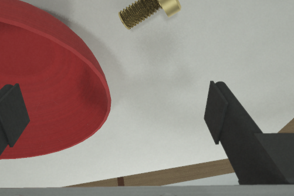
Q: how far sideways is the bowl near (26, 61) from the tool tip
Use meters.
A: 0.111 left
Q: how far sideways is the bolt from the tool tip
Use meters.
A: 0.025 right
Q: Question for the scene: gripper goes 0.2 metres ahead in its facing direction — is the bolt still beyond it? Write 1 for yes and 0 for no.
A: 0
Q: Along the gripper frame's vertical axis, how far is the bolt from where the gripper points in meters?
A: 0.031 up
